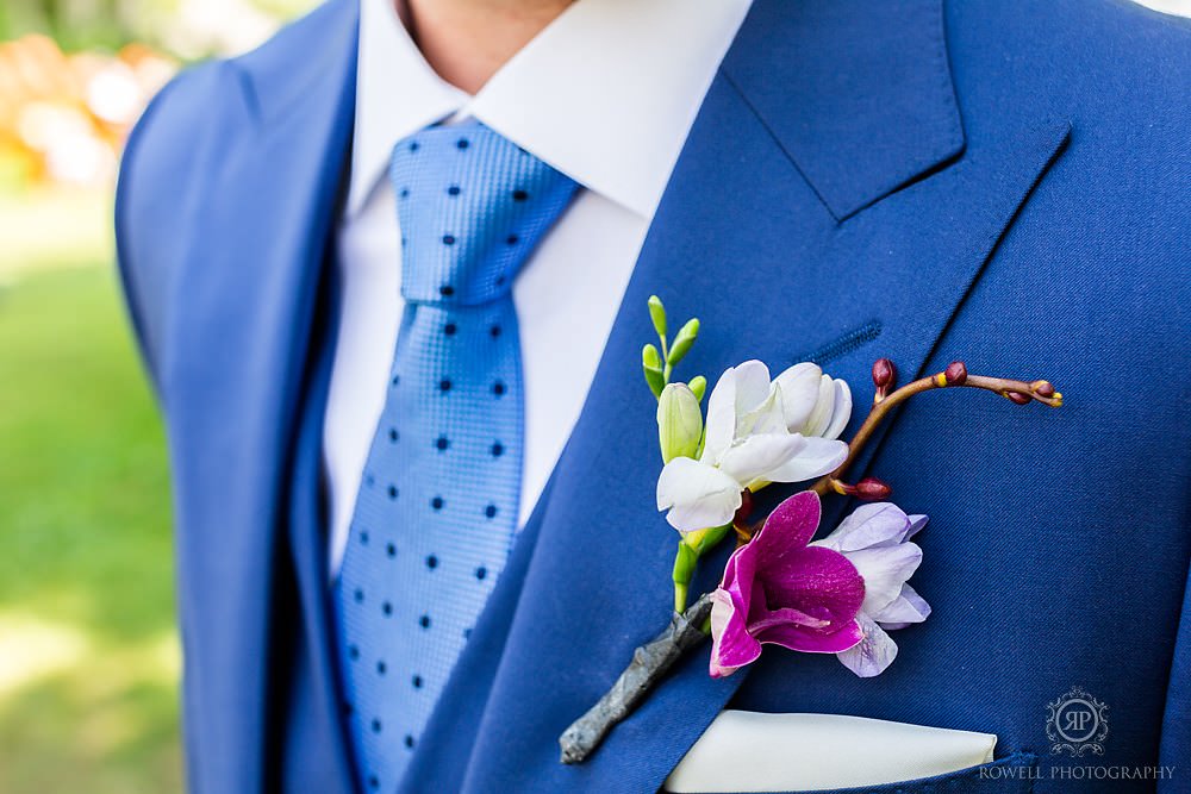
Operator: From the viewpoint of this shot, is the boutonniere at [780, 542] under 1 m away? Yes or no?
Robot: yes
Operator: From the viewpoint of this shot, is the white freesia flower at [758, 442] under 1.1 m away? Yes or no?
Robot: yes
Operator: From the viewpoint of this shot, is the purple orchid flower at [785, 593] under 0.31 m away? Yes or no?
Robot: no
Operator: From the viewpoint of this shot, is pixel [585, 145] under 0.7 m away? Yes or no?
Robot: yes
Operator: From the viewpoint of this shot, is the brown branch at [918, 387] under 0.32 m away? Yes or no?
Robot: no
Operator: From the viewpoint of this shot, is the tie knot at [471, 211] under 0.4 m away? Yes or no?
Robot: no
